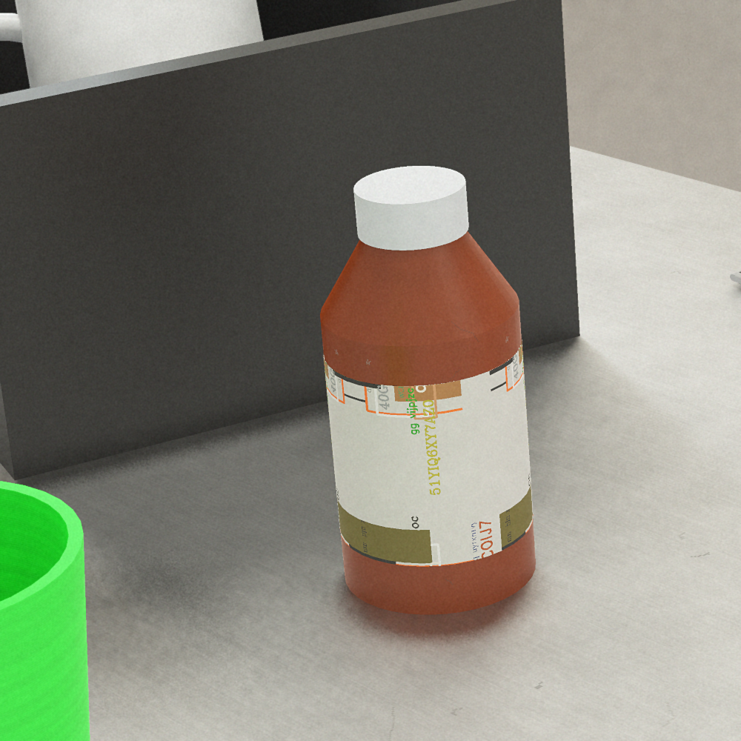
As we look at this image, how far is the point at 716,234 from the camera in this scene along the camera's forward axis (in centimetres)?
101.0

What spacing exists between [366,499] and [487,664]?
0.06m

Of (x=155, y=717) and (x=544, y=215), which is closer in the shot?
(x=155, y=717)

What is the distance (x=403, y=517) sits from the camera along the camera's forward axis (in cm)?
75.0

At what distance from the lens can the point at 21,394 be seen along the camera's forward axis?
0.85 metres

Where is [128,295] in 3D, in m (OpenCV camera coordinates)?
(-0.075, -0.023, 0.859)

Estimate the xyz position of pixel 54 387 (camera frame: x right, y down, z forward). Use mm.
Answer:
(-98, 5, 859)

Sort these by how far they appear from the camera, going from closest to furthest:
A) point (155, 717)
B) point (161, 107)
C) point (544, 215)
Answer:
1. point (155, 717)
2. point (161, 107)
3. point (544, 215)

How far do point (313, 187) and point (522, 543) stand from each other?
161mm

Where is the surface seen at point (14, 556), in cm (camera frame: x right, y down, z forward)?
(-7.6, 4.0, 59.4)

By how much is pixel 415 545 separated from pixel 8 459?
16.9cm

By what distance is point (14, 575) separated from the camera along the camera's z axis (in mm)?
595

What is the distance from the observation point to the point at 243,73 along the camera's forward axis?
85.0 centimetres

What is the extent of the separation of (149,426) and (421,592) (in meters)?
0.15

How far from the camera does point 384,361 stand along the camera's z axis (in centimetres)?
73.3

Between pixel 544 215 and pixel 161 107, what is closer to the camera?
pixel 161 107

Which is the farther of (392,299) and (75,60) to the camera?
(75,60)

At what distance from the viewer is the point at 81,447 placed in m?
0.87

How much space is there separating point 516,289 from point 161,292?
0.412 feet

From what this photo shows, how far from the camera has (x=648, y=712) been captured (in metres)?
0.70

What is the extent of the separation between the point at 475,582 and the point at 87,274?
6.76 inches

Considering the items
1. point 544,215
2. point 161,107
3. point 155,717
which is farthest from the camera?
point 544,215

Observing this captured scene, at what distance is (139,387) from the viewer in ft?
2.86
